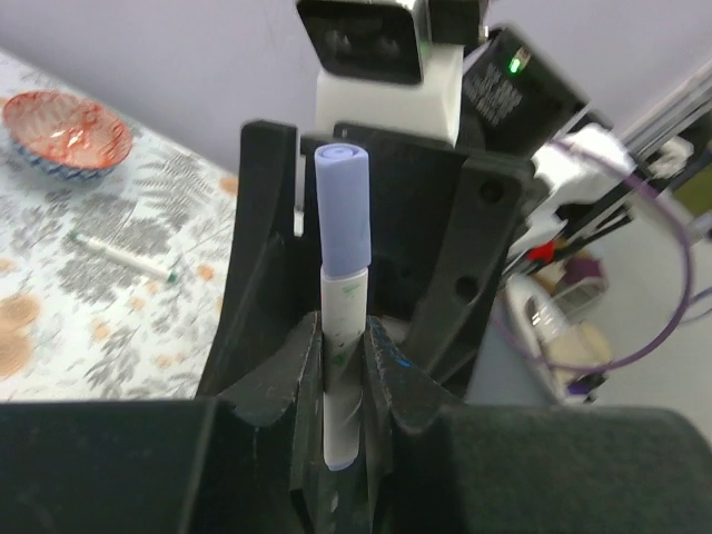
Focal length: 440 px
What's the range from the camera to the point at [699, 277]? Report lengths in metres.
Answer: 2.158 metres
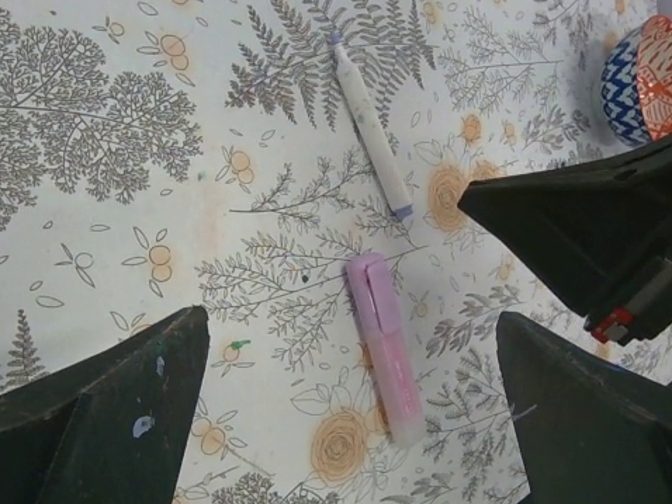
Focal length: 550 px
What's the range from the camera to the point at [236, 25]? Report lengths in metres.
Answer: 0.274 metres
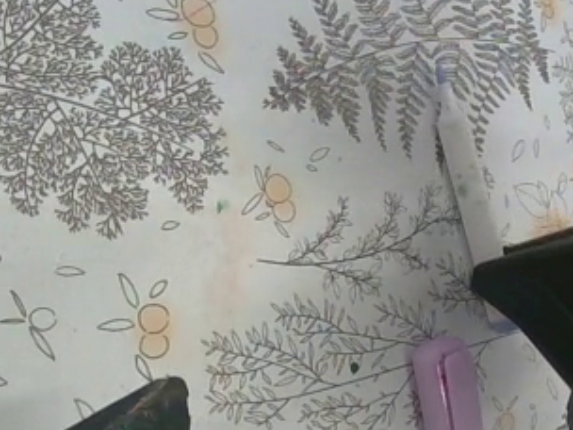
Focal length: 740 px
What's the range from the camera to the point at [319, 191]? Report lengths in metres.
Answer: 0.263 metres
